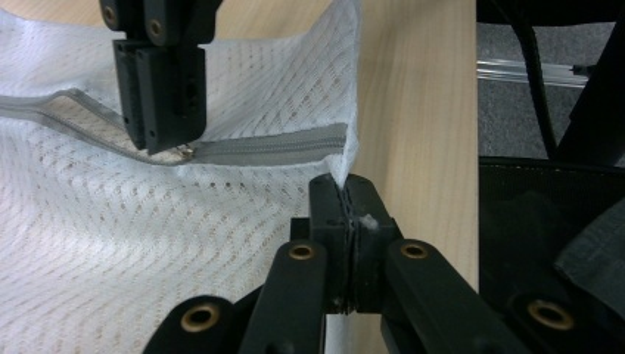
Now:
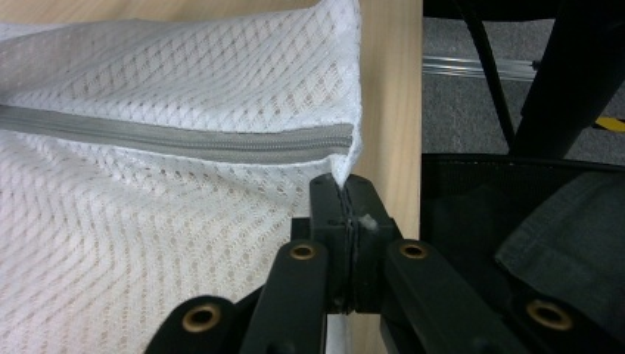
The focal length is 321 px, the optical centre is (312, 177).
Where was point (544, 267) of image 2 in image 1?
[611, 278]
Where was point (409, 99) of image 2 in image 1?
[462, 100]
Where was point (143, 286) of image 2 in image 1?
[201, 280]
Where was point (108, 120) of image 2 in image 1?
hidden
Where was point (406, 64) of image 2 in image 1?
[457, 65]
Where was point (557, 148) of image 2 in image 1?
[610, 154]
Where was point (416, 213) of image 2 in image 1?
[475, 215]
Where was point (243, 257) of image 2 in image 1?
hidden
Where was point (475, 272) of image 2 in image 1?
[531, 280]
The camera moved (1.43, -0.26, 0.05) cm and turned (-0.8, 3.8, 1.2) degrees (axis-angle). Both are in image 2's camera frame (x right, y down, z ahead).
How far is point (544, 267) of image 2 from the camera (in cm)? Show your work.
In image 1: (611, 278)
Lens distortion: small
Corrected for the turn = (611, 278) rotated by (0.8, -3.8, -1.2) degrees = (574, 262)
Shift in x = 574 - 544 = 30 px
Pixels from centre = 574 - 312 = 262 px
Depth = (focal length * move right - pixels from centre * move ahead) / shift = (321 * 1.43 - 262 * 0.05) / 30 = (459.03 - 13.1) / 30 = 445.93 / 30 = 14.9 cm
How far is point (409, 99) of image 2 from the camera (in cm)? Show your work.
In image 1: (462, 100)
Lens distortion: small
Corrected for the turn = (462, 100) rotated by (0.8, -3.8, -1.2) degrees = (436, 95)
Shift in x = 436 - 409 = 27 px
Pixels from centre = 436 - 312 = 124 px
Depth = (focal length * move right - pixels from centre * move ahead) / shift = (321 * 1.43 - 124 * 0.05) / 27 = (459.03 - 6.2) / 27 = 452.83 / 27 = 16.8 cm
